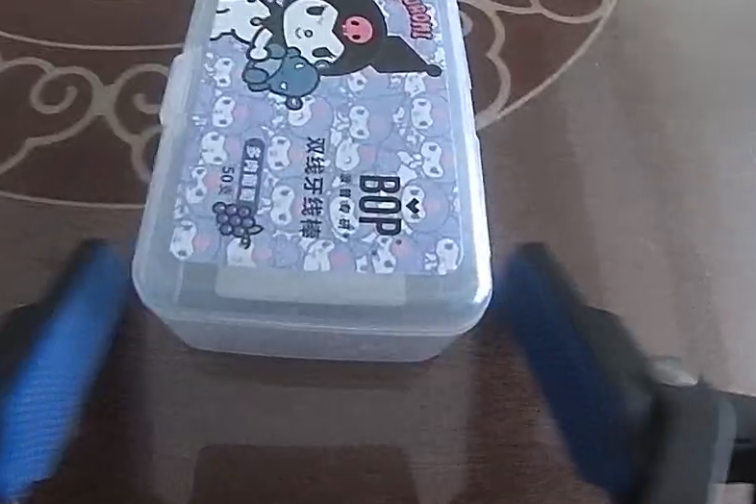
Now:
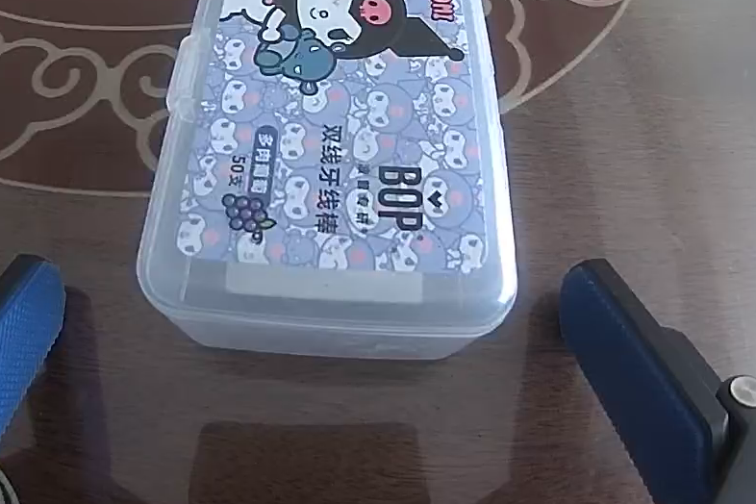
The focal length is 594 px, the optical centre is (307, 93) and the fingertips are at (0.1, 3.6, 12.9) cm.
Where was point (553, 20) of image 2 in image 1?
[533, 37]
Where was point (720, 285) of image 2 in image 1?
[698, 289]
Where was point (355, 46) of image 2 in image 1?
[338, 64]
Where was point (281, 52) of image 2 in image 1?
[268, 69]
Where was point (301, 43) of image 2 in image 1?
[287, 61]
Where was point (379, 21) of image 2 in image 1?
[361, 40]
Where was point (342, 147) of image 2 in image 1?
[325, 158]
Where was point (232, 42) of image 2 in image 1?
[222, 60]
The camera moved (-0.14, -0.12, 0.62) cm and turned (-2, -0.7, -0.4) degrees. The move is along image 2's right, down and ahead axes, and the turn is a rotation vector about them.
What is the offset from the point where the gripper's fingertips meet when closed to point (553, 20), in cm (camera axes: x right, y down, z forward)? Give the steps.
Same point in image 1: (533, 37)
Lens distortion: too large to triangulate
Estimated depth ~ 16.1 cm
Right of the camera ~ 7.2 cm
Down from the camera ~ -2.1 cm
From the fingertips = (right, down, depth) - fingertips = (7.2, -2.1, 16.1) - (0.1, 3.6, 12.9) = (7.1, -5.7, 3.2) cm
Between the fingers? no
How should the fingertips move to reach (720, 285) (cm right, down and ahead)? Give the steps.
Same point in image 1: (698, 289)
Lens distortion: too large to triangulate
Estimated depth ~ 11.1 cm
Right of the camera ~ 9.9 cm
Down from the camera ~ 4.6 cm
From the fingertips = (right, down, depth) - fingertips = (9.9, 4.6, 11.1) - (0.1, 3.6, 12.9) = (9.8, 1.0, -1.8) cm
Between the fingers? no
